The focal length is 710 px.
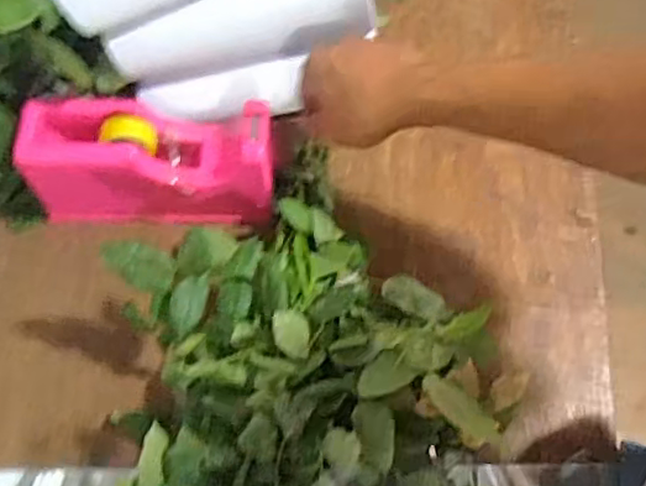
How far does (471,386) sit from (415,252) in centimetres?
15.8

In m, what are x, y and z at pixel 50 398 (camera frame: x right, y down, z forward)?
(-0.207, 0.118, 0.539)

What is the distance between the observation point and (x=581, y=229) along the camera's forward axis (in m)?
0.614

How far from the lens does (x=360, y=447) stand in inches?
16.57

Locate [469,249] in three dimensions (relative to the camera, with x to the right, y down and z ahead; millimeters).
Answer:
(127, 5, 607)

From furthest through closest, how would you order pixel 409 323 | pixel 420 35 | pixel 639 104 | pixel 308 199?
pixel 420 35 → pixel 308 199 → pixel 409 323 → pixel 639 104

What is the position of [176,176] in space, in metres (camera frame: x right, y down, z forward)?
(-0.117, -0.053, 0.567)

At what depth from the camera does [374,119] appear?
49.3 cm

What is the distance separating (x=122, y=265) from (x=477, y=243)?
0.983 ft

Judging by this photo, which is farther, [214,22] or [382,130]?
[214,22]

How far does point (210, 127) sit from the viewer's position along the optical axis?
58.1cm

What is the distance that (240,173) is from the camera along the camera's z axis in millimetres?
573

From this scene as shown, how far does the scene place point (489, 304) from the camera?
1.925 feet

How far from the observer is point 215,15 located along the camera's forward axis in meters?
0.551

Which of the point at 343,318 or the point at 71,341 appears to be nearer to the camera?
the point at 343,318

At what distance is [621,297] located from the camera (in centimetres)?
138.9

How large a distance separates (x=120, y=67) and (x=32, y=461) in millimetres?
307

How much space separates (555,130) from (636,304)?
3.538 ft

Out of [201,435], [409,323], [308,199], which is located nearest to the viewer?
[201,435]

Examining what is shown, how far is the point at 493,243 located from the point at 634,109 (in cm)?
22.7

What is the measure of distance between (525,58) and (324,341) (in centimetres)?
22.9

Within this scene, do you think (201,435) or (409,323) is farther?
(409,323)

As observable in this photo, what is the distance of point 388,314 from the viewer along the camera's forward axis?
51.8 cm
